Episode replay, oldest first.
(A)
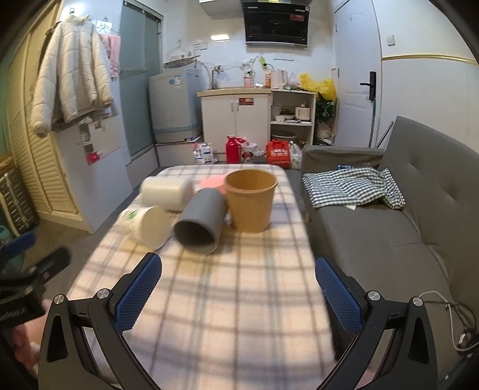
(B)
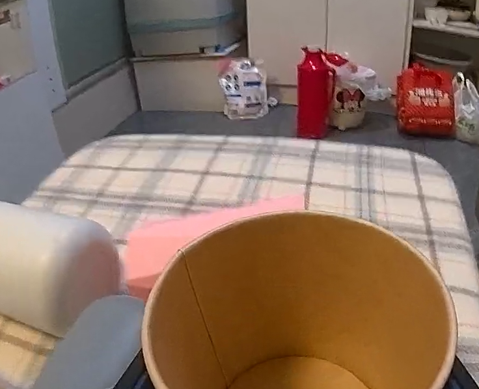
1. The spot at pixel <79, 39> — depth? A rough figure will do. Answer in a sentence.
It's 5 feet away.
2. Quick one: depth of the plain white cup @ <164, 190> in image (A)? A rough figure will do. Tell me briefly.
Estimated at 1 foot.
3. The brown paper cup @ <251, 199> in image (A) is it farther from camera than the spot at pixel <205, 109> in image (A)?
No
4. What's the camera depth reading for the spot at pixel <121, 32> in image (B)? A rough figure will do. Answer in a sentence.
It's 6 feet away.
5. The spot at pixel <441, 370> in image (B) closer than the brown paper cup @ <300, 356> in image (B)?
Yes
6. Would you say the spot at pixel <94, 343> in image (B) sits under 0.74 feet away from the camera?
Yes
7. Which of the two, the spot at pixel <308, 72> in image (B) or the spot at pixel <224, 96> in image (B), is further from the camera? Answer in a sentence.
I'd go with the spot at pixel <224, 96> in image (B).
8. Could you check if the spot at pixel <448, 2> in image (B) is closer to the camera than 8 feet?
Yes
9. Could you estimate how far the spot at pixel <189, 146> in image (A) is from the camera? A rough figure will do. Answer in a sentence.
It's roughly 6 feet from the lens.
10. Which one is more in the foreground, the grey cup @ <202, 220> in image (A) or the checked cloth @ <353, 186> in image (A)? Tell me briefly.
Should be the grey cup.
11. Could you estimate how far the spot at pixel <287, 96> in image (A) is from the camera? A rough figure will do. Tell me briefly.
Estimated at 6 feet.
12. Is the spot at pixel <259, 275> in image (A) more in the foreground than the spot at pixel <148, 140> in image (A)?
Yes
